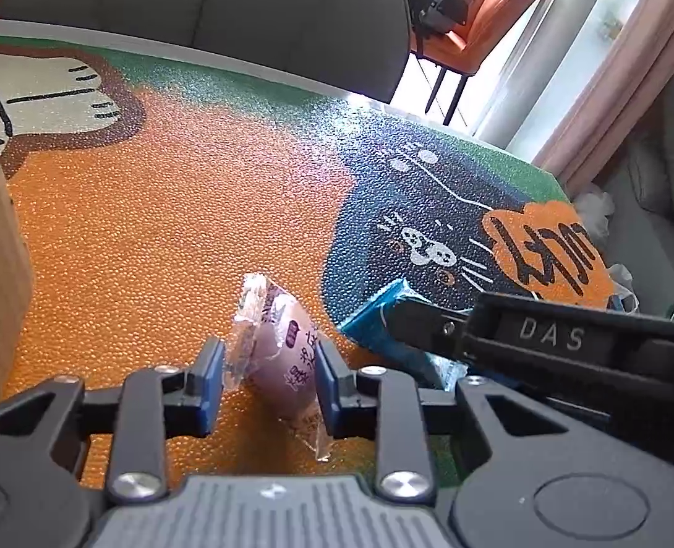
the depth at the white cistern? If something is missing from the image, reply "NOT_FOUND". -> NOT_FOUND
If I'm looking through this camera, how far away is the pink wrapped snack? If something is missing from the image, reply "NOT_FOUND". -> It's about 14.4 cm away.
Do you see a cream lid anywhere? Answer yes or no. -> No.
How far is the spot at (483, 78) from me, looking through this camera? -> 183.1 cm or so.
